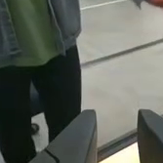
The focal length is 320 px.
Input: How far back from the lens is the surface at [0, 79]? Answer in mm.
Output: Maybe 882 millimeters.
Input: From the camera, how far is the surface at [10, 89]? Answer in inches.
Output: It's 35.6 inches away.
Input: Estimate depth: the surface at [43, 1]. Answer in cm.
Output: Close to 79.2 centimeters.
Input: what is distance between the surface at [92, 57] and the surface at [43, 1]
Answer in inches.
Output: It comes to 84.7 inches.
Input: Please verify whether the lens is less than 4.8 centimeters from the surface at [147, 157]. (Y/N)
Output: N
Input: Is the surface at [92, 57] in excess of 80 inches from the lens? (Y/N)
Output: Y
